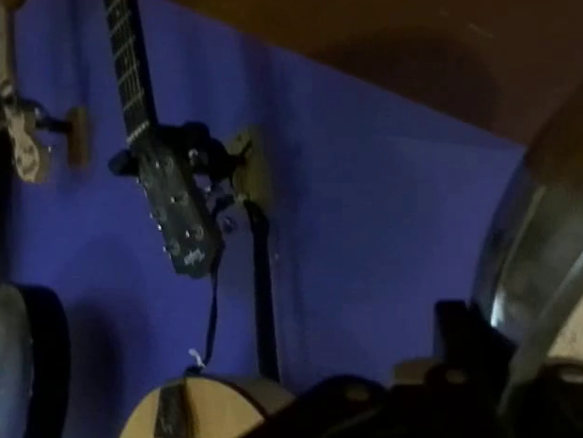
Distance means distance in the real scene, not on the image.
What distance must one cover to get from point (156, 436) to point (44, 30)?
91.7 centimetres

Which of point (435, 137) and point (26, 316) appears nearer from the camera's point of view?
point (435, 137)

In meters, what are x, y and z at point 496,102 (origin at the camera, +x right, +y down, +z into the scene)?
(0.122, -0.069, 0.407)

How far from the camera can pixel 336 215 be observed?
689mm

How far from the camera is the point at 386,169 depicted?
649 mm

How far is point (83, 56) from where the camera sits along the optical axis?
1184 millimetres

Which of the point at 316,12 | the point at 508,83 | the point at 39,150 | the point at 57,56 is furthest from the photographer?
the point at 57,56

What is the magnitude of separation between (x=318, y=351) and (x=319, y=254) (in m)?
0.097

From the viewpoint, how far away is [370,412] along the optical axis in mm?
113

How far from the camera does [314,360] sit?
0.679 metres

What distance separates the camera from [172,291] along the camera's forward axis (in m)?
0.874

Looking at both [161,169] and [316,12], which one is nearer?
[316,12]

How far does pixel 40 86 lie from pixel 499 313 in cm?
126.7

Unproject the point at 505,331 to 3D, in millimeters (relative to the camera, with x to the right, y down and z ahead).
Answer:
(42, 22, 131)

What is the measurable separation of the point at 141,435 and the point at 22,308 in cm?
31.6

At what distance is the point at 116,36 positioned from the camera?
766mm

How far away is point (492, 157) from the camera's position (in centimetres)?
56.6

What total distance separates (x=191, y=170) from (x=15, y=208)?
2.301ft

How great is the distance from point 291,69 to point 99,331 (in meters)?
0.479

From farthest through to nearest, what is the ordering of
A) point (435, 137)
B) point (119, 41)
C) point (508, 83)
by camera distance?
point (119, 41)
point (435, 137)
point (508, 83)

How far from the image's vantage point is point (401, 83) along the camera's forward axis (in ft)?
1.228

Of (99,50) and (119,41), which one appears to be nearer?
(119,41)

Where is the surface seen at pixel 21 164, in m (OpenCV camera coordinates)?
(-0.409, -0.081, 1.099)
